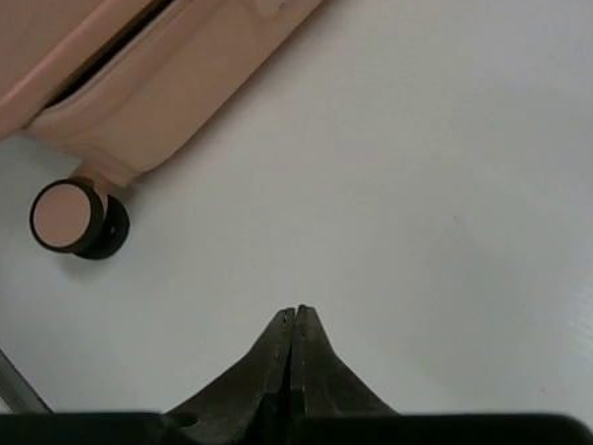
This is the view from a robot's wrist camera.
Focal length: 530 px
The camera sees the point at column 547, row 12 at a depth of 33.5 centimetres.
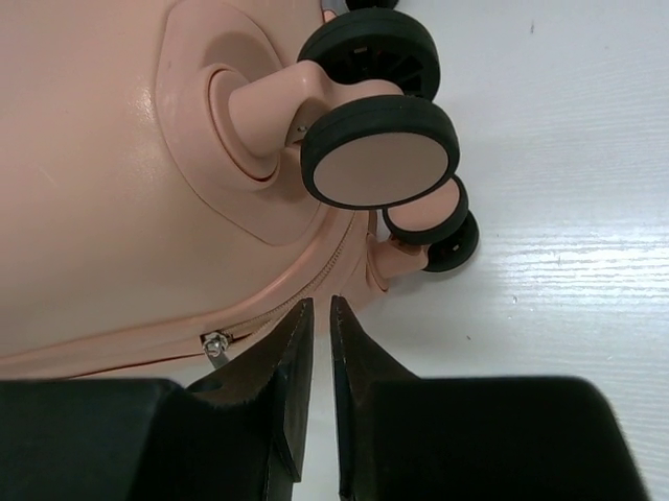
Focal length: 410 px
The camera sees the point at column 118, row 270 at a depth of 15.3 centimetres.
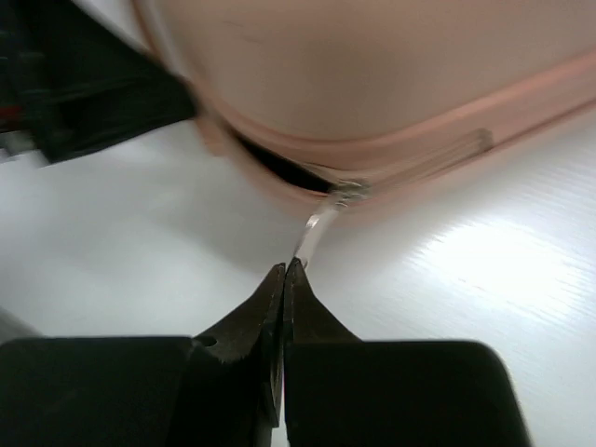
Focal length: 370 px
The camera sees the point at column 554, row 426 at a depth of 22.4 centimetres.
